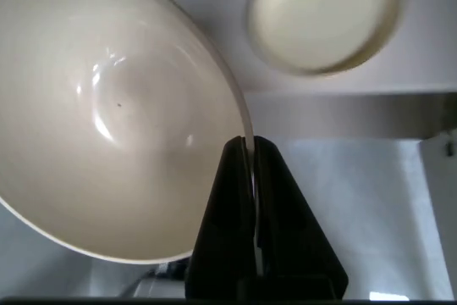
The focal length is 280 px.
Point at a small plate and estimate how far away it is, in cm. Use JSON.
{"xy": [319, 30], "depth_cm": 30.3}
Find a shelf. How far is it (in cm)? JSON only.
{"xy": [433, 68], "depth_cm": 26.7}
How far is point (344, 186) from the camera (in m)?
0.65
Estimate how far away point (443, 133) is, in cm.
41.1
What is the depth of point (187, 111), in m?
0.16
